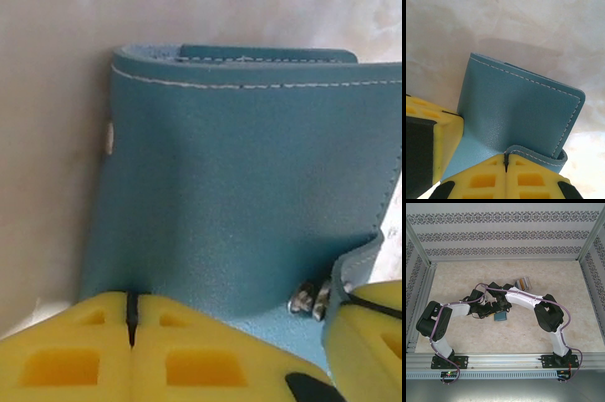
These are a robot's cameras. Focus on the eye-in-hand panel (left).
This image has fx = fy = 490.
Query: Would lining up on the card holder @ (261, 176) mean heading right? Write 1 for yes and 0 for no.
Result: 1
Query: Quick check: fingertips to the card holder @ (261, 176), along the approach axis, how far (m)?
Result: 0.01 m.
